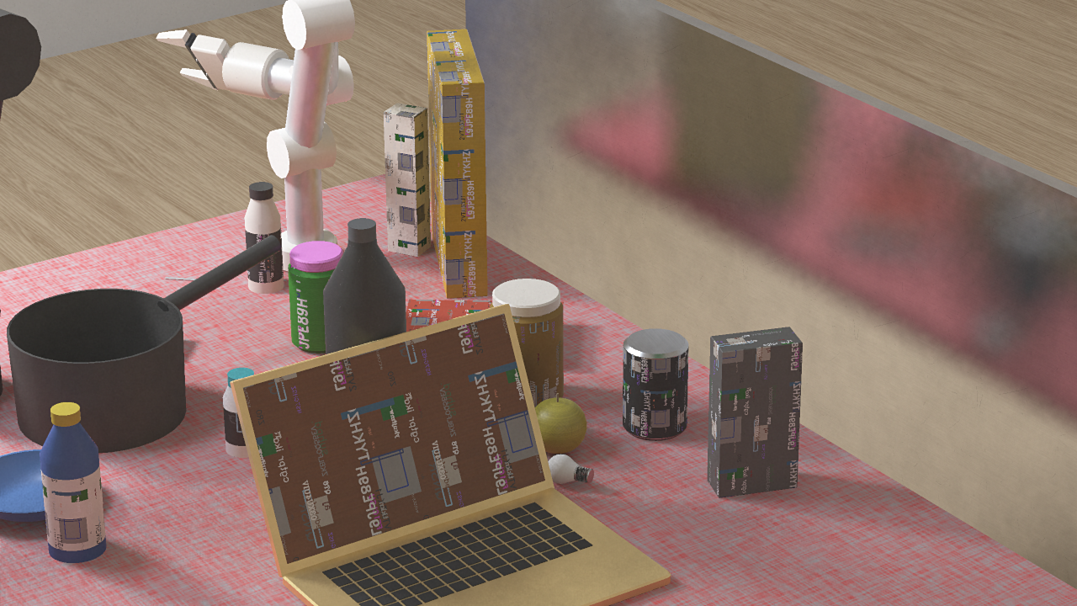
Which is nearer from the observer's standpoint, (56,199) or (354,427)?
(354,427)

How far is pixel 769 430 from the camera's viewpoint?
9.738 ft

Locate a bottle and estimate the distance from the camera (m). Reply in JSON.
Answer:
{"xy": [259, 230], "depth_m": 3.441}

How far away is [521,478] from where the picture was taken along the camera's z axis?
2969 mm

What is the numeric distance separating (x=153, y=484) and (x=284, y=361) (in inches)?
12.92

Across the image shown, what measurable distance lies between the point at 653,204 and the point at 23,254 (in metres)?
2.32

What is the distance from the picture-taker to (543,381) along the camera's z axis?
315.8 cm

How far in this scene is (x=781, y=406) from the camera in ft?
9.71

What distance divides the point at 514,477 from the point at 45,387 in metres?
0.54

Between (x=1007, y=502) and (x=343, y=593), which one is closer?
(x=343, y=593)

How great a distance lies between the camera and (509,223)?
3876 millimetres

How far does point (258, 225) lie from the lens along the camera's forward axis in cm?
343.8

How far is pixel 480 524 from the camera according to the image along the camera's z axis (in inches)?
114.74

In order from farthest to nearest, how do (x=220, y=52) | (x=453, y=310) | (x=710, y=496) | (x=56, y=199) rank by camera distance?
1. (x=56, y=199)
2. (x=220, y=52)
3. (x=453, y=310)
4. (x=710, y=496)

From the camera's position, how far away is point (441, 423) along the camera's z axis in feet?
9.60

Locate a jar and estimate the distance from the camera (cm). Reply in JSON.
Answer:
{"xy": [309, 292], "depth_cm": 328.1}

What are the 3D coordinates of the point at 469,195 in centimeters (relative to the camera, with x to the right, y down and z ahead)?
(-8.5, -13.4, 340.5)

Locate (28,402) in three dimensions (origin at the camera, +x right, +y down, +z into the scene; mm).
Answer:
(-577, 113, 3095)

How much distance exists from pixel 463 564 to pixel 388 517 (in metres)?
0.10
